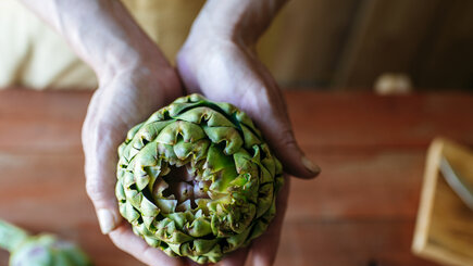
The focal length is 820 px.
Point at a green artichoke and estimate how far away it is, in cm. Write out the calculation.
Position in the image: (197, 179)
Edges: (127, 136), (269, 223)
Span in pixels = √((269 - 127)² + (223 - 136)²) = 167 px
Physical span ≈ 10.8 cm
Depth = focal length × physical span / span in pixels = 820 × 10.8 / 167 = 53.0 cm
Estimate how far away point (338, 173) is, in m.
0.796
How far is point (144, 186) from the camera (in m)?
0.527
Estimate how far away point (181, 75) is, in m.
0.679
